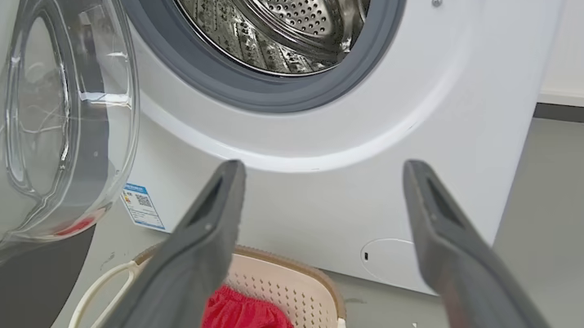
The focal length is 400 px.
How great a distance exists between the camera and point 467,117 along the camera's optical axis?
401mm

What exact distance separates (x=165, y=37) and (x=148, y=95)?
93mm

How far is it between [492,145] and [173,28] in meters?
0.416

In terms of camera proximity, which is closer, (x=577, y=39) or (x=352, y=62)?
(x=352, y=62)

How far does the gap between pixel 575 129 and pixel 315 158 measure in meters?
0.766

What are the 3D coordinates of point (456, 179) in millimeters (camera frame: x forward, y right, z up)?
(453, 188, -17)

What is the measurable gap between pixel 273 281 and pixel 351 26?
51.1cm

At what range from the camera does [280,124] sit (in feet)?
1.706

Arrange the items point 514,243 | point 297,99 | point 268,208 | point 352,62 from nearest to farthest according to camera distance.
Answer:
point 352,62
point 297,99
point 268,208
point 514,243

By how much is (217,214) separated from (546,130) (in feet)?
3.445

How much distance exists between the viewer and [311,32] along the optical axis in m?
0.829

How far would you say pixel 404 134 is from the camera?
0.441 m

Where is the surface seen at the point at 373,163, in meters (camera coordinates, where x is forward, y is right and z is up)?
(0.483, 0.098, 0.001)

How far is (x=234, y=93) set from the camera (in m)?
0.520

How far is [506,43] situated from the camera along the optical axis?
0.343 meters

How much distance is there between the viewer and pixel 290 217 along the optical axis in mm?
603

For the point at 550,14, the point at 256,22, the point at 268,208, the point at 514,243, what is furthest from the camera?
the point at 256,22

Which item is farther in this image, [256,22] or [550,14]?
[256,22]

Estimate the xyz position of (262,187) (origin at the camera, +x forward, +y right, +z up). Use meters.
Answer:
(0.582, -0.042, -0.032)

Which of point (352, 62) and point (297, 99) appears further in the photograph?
point (297, 99)

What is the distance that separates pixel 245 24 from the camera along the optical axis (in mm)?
817

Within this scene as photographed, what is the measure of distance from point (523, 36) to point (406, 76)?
0.117 metres

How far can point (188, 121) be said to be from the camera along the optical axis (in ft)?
1.886
